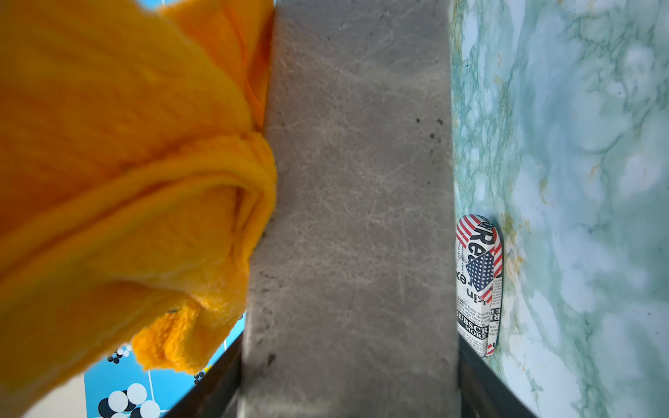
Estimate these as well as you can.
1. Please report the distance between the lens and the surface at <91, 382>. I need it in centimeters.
61.9
